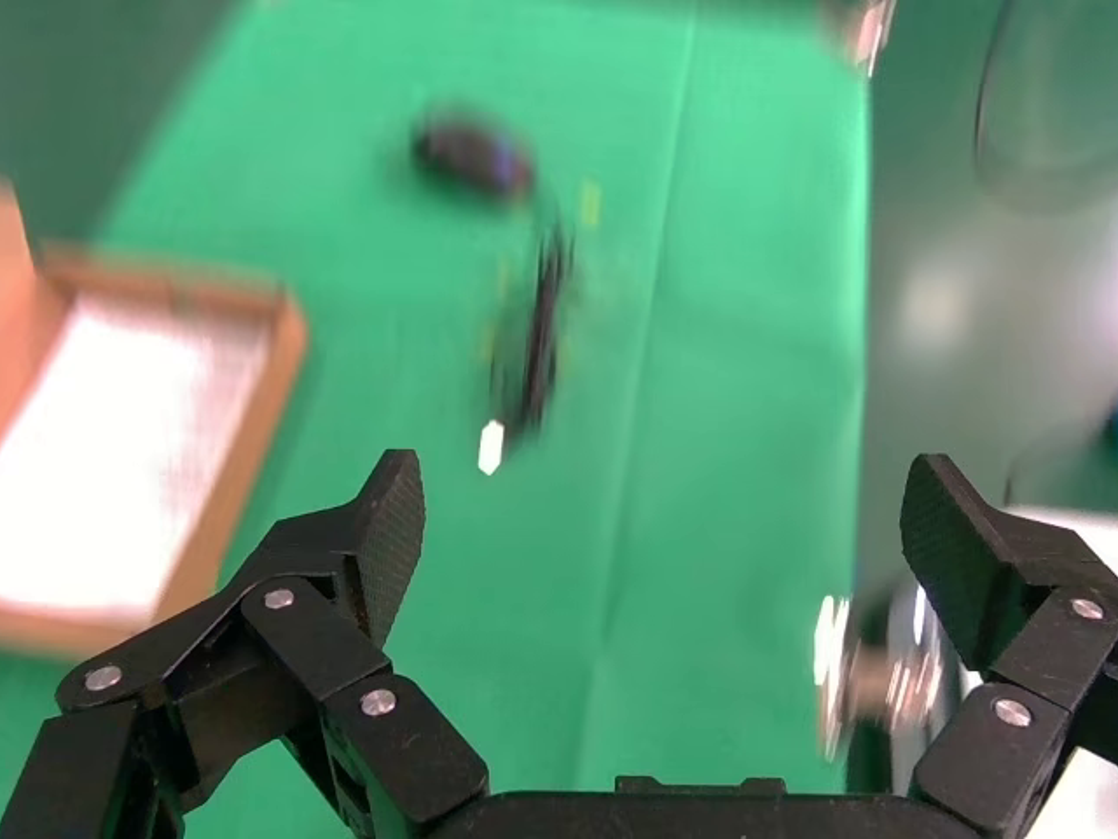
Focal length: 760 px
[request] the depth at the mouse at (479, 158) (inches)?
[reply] About 23.5 in.
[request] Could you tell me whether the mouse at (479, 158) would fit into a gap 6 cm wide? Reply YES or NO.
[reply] YES.
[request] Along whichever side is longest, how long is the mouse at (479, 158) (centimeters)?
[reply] About 9.7 cm.
